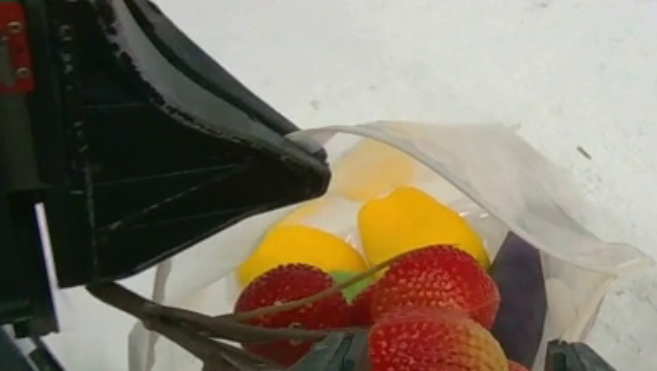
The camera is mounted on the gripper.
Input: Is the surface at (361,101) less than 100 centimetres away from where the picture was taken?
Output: yes
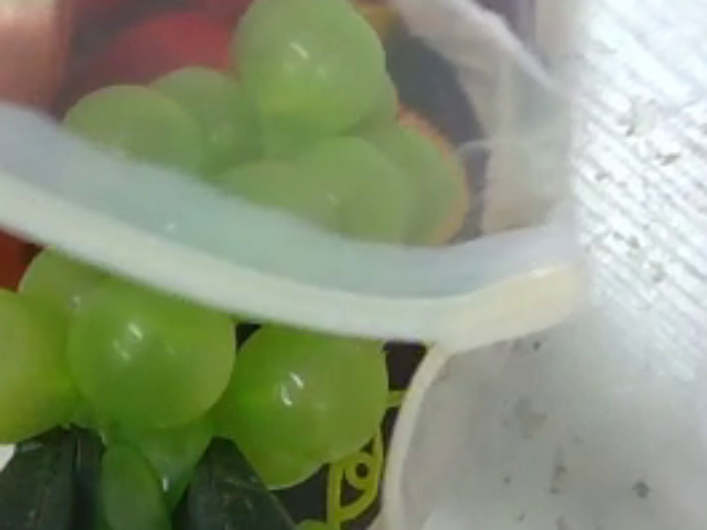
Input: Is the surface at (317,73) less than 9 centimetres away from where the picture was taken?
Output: no
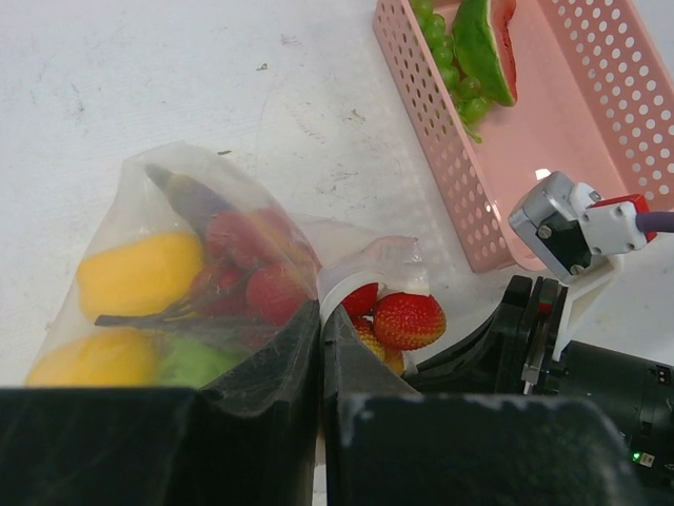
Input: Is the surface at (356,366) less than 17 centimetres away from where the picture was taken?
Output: yes
